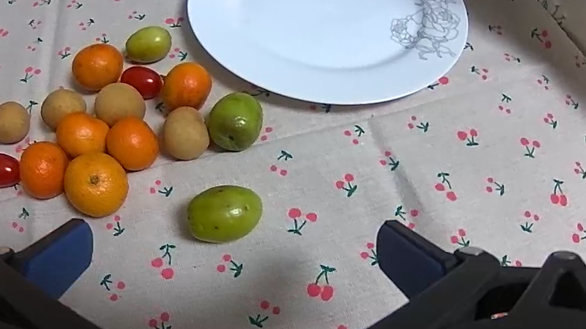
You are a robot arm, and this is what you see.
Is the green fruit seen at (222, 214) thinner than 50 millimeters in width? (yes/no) Yes.
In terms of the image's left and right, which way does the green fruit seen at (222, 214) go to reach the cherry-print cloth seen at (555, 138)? right
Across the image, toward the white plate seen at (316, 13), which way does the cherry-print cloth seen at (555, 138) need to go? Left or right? left
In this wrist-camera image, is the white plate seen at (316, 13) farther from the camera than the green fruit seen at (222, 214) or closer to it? farther
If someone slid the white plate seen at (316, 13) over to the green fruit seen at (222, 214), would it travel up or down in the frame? down
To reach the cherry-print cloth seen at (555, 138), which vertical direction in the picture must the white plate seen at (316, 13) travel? down
